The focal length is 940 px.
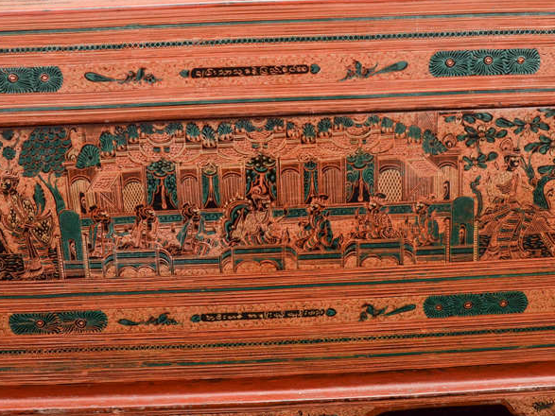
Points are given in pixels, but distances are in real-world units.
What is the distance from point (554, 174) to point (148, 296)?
30 centimetres

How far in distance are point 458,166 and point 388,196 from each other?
0.05 m

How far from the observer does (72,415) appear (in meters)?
0.71

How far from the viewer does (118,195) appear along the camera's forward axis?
2.20ft

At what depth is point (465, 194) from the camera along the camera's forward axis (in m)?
0.68

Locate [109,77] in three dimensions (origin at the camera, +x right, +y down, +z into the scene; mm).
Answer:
(-116, -90, 640)

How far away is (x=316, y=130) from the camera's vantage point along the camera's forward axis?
2.17 ft

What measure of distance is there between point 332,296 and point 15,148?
0.82 ft

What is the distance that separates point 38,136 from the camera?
0.66m

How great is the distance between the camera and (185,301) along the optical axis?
0.69 metres

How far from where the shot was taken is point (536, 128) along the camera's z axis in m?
0.67

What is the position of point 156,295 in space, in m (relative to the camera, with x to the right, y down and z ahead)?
(-0.09, 0.06, 0.69)

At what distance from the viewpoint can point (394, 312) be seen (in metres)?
0.70

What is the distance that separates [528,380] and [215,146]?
0.96 ft

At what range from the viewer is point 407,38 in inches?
25.1

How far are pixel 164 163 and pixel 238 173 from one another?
0.05m

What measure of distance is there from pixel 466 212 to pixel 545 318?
0.10 metres

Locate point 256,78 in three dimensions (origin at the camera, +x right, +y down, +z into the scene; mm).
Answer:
(-14, -89, 645)
